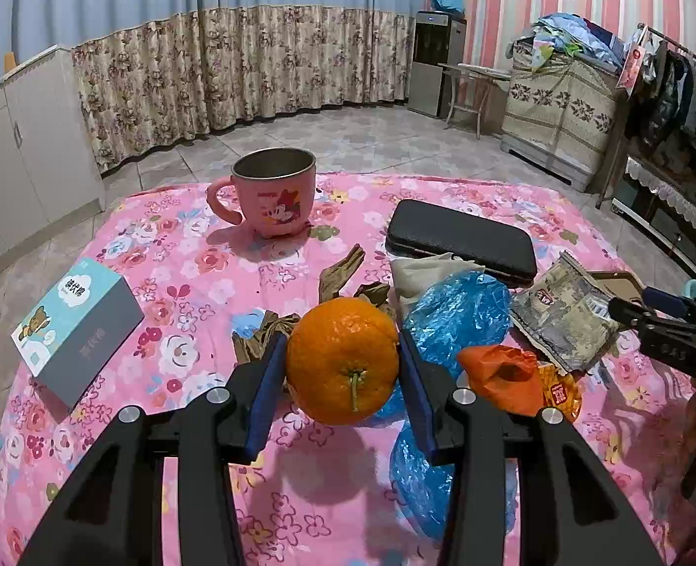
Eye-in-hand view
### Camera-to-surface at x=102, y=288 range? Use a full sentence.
The distance between the lens and the surface at x=102, y=288 is 6.8 inches.

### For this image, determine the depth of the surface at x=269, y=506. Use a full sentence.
Seen from the camera, the surface at x=269, y=506 lies at a depth of 5.1 inches.

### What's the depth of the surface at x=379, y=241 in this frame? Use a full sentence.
In camera coordinates, the surface at x=379, y=241 has a depth of 11.6 inches.

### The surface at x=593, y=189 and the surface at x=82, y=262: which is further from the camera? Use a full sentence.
Between the surface at x=593, y=189 and the surface at x=82, y=262, the object deeper in the scene is the surface at x=593, y=189.

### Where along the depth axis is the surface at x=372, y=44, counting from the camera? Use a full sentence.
The estimated depth of the surface at x=372, y=44 from the camera is 81.5 inches.

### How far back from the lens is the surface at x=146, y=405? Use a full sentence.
The z-distance from the camera to the surface at x=146, y=405 is 6.4 inches.

